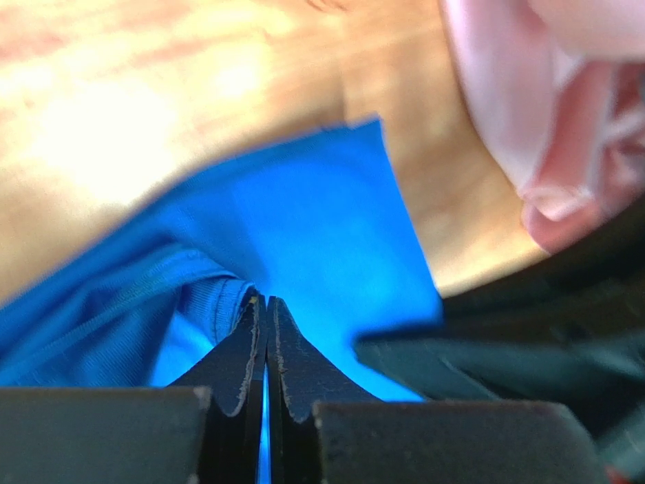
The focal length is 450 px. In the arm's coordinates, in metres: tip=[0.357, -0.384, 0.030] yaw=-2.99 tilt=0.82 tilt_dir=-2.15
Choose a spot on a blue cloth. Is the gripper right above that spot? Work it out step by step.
Blue cloth: pixel (286, 222)
Going straight down, the gripper lands at: (236, 291)
Offset right in the image ≈ 0.011 m
Offset up in the image ≈ 0.027 m
Image right, in the arm's axes = (cos(yaw), sin(yaw)) = (cos(-2.99), sin(-2.99)) = (-0.989, -0.151)
Image up, in the arm's axes = (-sin(yaw), cos(yaw)) = (0.151, -0.989)
Move = offset right × image right + offset up × image up = 0.011 × (-0.989, -0.151) + 0.027 × (0.151, -0.989) = (-0.007, -0.028) m
Target = tip + move = (0.357, -0.384) + (-0.007, -0.028) = (0.350, -0.412) m
Length of the move = √((-0.007)² + (-0.028)²) = 0.029 m
Lined up (within 0.02 m)? 0.029 ≥ 0.02, so no
